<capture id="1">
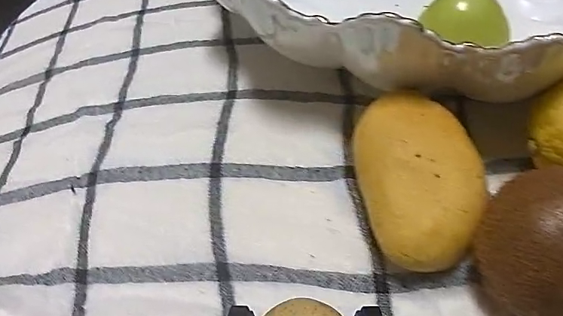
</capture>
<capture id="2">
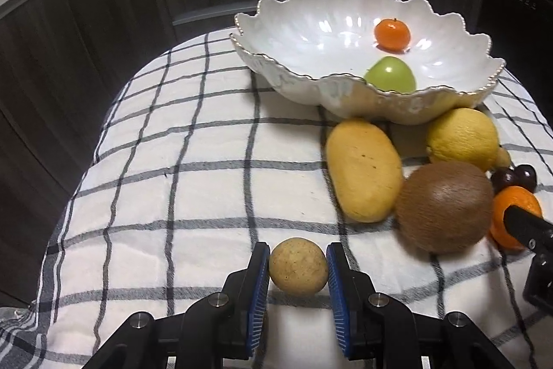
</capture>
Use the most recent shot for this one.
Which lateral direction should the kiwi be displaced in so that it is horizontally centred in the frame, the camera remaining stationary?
left
